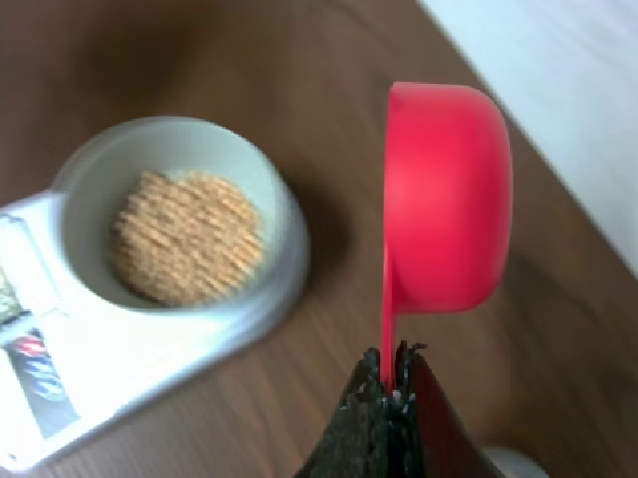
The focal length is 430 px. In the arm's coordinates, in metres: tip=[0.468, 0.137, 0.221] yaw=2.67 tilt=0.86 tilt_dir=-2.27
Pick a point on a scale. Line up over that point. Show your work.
Scale: pixel (68, 357)
Going straight down, the gripper lands at: (377, 394)
Error right in the picture ≈ -0.142 m
Error up in the picture ≈ 0.026 m
Picture right, in the arm's axes = (cos(yaw), sin(yaw)) = (cos(2.67), sin(2.67)) = (-0.891, 0.454)
Picture up, in the arm's axes = (-sin(yaw), cos(yaw)) = (-0.454, -0.891)
Move = error right × picture right + error up × picture up = -0.142 × (-0.891, 0.454) + 0.026 × (-0.454, -0.891) = (0.115, -0.088) m
New position = tip + move = (0.468, 0.137) + (0.115, -0.088) = (0.583, 0.049) m
Length of the move = √(0.115² + (-0.088)²) = 0.145 m
Already lined up (within 0.02 m)? 0.145 ≥ 0.02, so no
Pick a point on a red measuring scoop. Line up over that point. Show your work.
Red measuring scoop: pixel (449, 166)
Going straight down, the gripper lands at: (377, 394)
Error right in the picture ≈ 0.009 m
Error up in the picture ≈ 0.045 m
Picture right, in the arm's axes = (cos(yaw), sin(yaw)) = (cos(2.67), sin(2.67)) = (-0.891, 0.454)
Picture up, in the arm's axes = (-sin(yaw), cos(yaw)) = (-0.454, -0.891)
Move = error right × picture right + error up × picture up = 0.009 × (-0.891, 0.454) + 0.045 × (-0.454, -0.891) = (-0.028, -0.036) m
New position = tip + move = (0.468, 0.137) + (-0.028, -0.036) = (0.440, 0.101) m
Length of the move = √((-0.028)² + (-0.036)²) = 0.046 m
Already lined up (within 0.02 m)? 0.046 ≥ 0.02, so no
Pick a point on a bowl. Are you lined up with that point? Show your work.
Bowl: pixel (172, 145)
Going straight down, the gripper lands at: (377, 394)
Error right in the picture ≈ -0.096 m
Error up in the picture ≈ 0.154 m
Picture right, in the arm's axes = (cos(yaw), sin(yaw)) = (cos(2.67), sin(2.67)) = (-0.891, 0.454)
Picture up, in the arm's axes = (-sin(yaw), cos(yaw)) = (-0.454, -0.891)
Move = error right × picture right + error up × picture up = -0.096 × (-0.891, 0.454) + 0.154 × (-0.454, -0.891) = (0.016, -0.181) m
New position = tip + move = (0.468, 0.137) + (0.016, -0.181) = (0.484, -0.044) m
Length of the move = √(0.016² + (-0.181)²) = 0.182 m
Lined up (within 0.02 m)? 0.182 ≥ 0.02, so no
